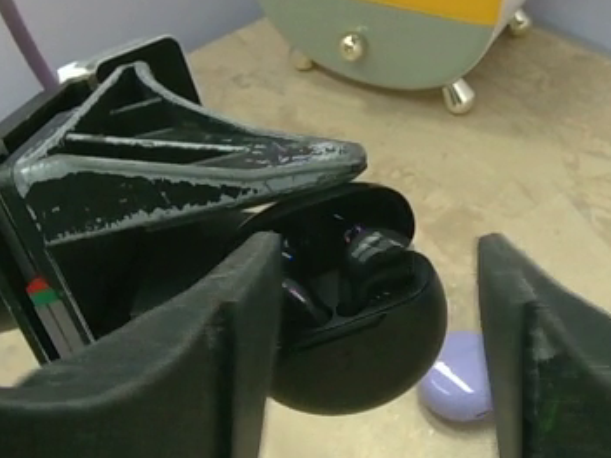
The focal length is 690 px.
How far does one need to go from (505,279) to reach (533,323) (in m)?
0.020

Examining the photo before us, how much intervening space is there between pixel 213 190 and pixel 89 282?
43 millimetres

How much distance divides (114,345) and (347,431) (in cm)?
29.4

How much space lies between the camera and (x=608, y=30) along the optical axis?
1.883 ft

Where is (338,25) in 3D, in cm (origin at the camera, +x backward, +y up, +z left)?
(-52.0, 15.7, -2.6)

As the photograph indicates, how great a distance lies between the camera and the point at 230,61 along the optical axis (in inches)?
25.04

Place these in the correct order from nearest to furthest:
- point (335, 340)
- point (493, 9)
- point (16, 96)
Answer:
point (335, 340) → point (493, 9) → point (16, 96)

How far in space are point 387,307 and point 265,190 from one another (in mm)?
41

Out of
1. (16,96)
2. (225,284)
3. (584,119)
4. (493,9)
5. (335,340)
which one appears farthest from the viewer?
(16,96)

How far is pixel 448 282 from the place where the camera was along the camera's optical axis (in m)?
0.423

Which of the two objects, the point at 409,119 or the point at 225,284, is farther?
the point at 409,119

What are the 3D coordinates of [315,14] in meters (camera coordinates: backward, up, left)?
(-0.527, 0.168, -0.008)

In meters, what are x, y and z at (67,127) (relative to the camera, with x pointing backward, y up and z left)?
(-0.188, 0.027, 0.063)

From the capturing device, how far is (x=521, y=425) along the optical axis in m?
0.100

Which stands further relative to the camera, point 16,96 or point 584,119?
point 16,96

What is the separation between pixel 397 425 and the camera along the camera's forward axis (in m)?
0.365

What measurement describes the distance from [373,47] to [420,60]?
0.040 metres

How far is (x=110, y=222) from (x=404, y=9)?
14.15 inches

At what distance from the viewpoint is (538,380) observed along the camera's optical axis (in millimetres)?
87

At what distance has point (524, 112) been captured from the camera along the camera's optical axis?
1.710 ft

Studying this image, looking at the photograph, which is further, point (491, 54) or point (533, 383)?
point (491, 54)

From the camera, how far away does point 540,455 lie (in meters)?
0.088

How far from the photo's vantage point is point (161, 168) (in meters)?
0.165
